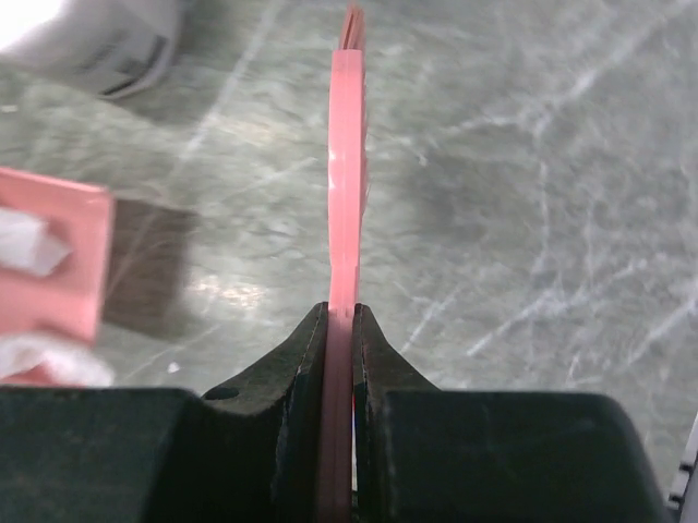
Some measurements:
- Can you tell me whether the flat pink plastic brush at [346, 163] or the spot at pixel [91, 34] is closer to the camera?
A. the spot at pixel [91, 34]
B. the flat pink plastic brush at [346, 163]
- B
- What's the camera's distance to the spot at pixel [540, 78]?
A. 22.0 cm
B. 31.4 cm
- B
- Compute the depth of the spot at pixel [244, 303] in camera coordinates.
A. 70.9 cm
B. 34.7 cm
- B
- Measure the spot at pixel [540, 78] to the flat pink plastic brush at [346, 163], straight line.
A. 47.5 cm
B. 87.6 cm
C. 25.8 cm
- C
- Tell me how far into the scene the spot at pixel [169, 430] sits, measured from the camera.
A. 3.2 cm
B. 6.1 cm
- A
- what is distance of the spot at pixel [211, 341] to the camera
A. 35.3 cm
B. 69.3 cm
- A
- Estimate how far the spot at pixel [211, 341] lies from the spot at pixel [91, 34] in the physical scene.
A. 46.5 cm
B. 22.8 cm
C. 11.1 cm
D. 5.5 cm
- B
